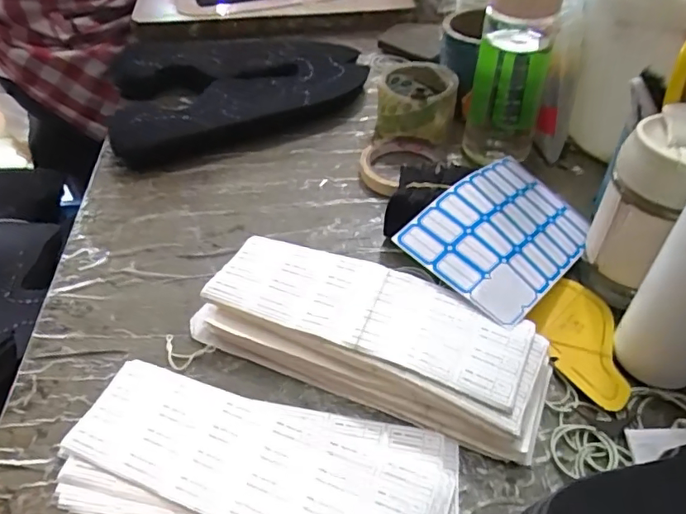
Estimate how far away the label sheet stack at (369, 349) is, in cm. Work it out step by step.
Edges: (215, 275), (544, 403)
Physical size ≈ 27.7 cm
Size in the image = √((544 - 215)² + (403 - 275)²) = 353 px
Focal length ≈ 540 px
Distance from the camera = focal length × physical size / size in the image = 540 × 27.7 / 353 = 42.4 cm
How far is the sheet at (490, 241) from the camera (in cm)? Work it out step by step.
Edges: (443, 192), (553, 286)
Physical size ≈ 12.9 cm
Size in the image = √((553 - 443)² + (286 - 192)²) = 145 px
Distance from the camera = focal length × physical size / size in the image = 540 × 12.9 / 145 = 48.0 cm
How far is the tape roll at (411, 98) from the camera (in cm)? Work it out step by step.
Edges: (377, 101), (456, 101)
Physical size ≈ 9.5 cm
Size in the image = 456 - 377 = 79 px
Distance from the camera = focal length × physical size / size in the image = 540 × 9.5 / 79 = 64.9 cm
